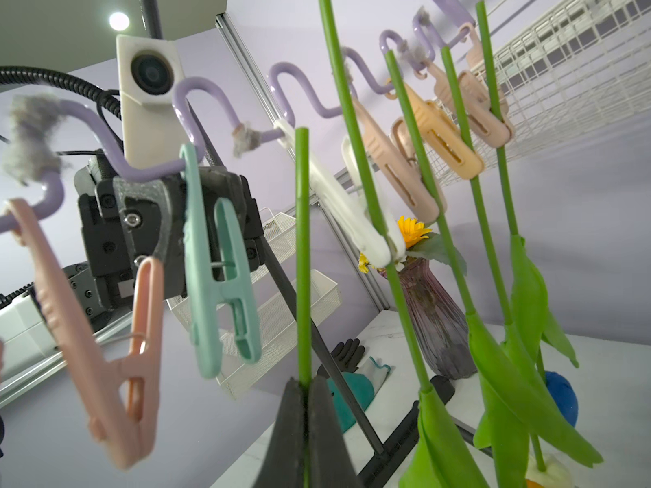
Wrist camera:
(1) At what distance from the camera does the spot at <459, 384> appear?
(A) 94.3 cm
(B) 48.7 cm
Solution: (B)
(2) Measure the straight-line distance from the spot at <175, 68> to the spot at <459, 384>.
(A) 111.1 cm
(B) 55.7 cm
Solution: (B)
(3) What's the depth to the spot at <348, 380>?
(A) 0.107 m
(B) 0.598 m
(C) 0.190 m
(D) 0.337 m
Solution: (B)
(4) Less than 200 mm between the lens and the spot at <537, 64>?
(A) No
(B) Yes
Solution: (A)
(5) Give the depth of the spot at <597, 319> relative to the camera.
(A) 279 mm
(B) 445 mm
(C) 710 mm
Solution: (B)
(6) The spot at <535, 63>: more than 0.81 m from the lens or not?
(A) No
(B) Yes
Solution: (A)
